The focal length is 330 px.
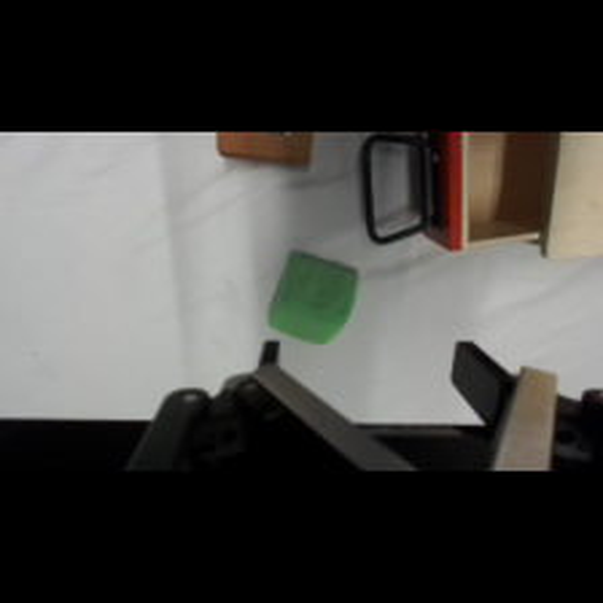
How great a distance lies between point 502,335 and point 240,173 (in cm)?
37.1

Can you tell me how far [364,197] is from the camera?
0.324 meters

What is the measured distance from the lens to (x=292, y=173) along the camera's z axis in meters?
0.350

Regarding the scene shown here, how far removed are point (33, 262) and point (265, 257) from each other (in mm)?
269

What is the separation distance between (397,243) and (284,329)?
16.5cm

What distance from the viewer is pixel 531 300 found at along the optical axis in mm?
398

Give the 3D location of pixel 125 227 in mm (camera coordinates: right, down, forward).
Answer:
(-200, -88, 366)

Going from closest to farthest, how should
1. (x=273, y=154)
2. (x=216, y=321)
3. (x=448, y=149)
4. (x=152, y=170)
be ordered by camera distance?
(x=448, y=149) < (x=273, y=154) < (x=152, y=170) < (x=216, y=321)

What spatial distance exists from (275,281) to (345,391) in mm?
177

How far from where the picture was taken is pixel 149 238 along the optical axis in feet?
1.215

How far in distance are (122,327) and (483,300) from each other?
446 mm

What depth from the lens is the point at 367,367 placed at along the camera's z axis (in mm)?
425

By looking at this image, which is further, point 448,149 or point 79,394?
point 79,394

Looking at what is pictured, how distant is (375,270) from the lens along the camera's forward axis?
385 mm

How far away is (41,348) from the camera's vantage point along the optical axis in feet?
1.355

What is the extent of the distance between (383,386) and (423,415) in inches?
2.98

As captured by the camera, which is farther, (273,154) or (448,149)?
(273,154)

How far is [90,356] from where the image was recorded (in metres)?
0.417

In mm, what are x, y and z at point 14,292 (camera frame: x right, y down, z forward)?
(-344, -16, 389)

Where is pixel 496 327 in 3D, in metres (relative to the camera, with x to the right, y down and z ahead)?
(0.244, 0.027, 0.409)

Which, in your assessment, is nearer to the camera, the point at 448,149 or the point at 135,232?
the point at 448,149

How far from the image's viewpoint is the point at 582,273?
388 mm

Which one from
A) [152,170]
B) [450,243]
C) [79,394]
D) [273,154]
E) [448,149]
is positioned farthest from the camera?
[79,394]
